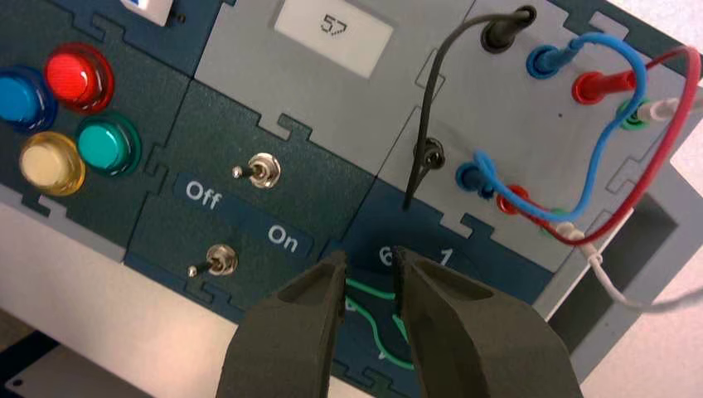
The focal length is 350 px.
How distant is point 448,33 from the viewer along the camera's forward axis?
15.5cm

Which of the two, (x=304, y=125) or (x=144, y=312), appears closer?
(x=304, y=125)

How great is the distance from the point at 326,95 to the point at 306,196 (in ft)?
0.163

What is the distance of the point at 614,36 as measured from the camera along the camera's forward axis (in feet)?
0.487

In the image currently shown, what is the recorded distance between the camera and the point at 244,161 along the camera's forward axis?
17.5 cm

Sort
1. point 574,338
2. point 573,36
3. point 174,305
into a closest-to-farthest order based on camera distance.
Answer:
point 573,36 < point 574,338 < point 174,305

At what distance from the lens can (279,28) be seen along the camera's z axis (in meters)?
0.161

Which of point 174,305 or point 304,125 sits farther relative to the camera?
point 174,305

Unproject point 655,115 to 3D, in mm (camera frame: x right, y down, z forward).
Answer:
(124, -34, 140)

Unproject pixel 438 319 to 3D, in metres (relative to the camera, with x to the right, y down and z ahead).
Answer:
(0.024, 0.031, 0.093)

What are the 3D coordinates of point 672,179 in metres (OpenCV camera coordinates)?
(0.149, -0.010, 0.160)

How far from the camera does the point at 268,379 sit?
6.9 centimetres

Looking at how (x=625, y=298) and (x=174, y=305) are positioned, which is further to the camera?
(x=174, y=305)

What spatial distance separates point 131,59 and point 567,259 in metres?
0.234

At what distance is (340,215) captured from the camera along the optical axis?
17.7 centimetres

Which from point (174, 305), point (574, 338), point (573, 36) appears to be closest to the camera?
point (573, 36)

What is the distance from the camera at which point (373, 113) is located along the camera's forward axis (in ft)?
0.541

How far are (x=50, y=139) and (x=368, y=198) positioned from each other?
0.164 metres

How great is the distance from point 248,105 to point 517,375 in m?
0.152

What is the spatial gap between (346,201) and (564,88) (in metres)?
0.111

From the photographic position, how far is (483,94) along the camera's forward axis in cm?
15.9

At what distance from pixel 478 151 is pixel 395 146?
0.125 feet

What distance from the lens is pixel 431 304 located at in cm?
9.6
